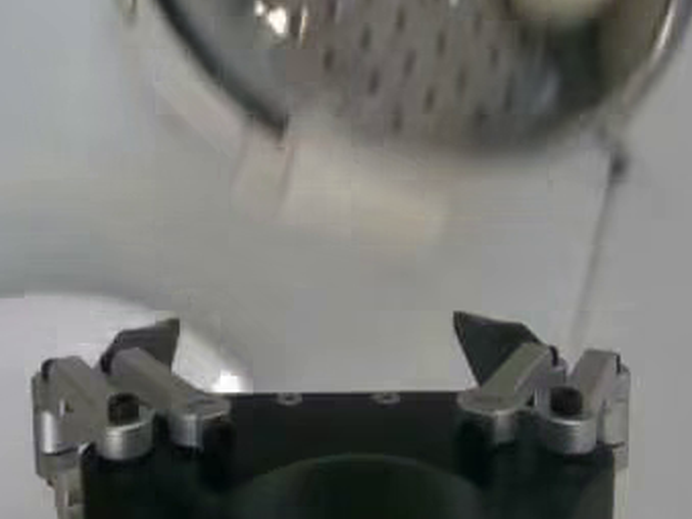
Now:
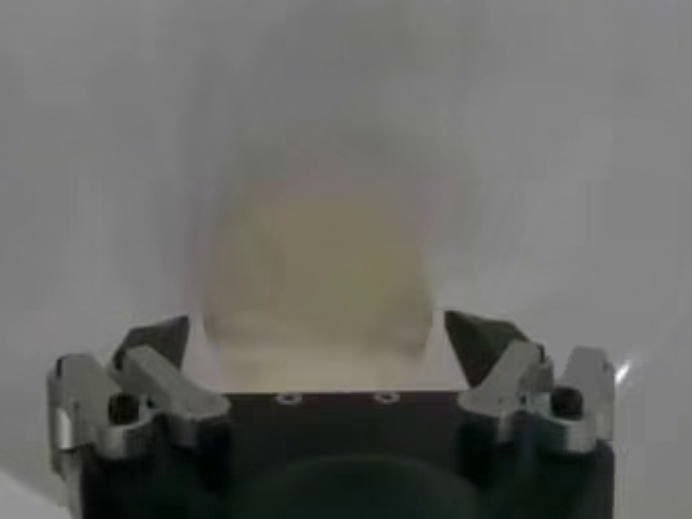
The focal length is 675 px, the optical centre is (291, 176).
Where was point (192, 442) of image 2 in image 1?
on the gripper
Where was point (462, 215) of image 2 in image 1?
out of view
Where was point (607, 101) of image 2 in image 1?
out of view
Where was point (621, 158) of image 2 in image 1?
out of view
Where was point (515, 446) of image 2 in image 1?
on the gripper
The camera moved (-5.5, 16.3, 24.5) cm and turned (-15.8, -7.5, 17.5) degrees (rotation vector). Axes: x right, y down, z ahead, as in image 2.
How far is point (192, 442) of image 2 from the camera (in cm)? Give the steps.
Same point in image 1: it moves with the camera, so can't triangulate
Estimated depth ~ 14.6 cm
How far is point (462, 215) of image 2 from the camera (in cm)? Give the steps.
Same point in image 1: out of view, so can't triangulate
Estimated depth ~ 25.0 cm
